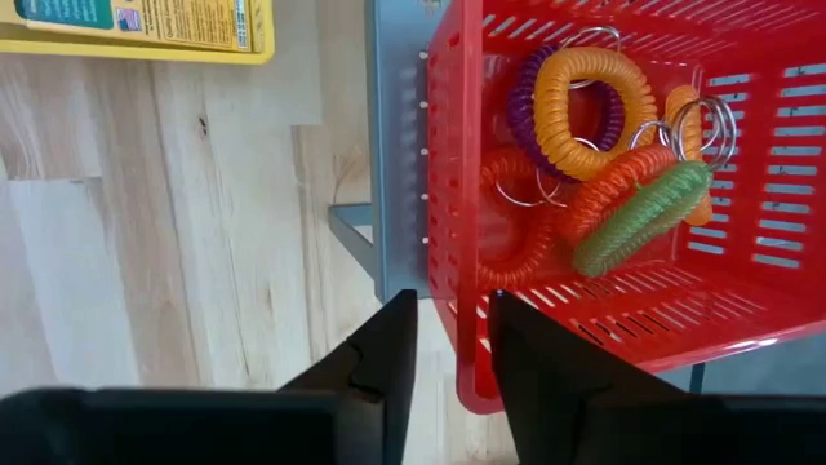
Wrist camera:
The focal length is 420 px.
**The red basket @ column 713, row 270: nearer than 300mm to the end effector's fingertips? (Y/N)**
Y.

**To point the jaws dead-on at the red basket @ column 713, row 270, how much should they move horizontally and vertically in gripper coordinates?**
Right by 138mm, down by 33mm.

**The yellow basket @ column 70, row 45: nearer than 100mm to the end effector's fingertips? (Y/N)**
N.

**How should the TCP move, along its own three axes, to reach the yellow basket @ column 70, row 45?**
Left by 162mm, up by 70mm, forward by 106mm.

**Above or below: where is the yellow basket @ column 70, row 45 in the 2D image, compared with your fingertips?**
Above.

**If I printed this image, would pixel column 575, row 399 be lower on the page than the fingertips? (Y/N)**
Y.

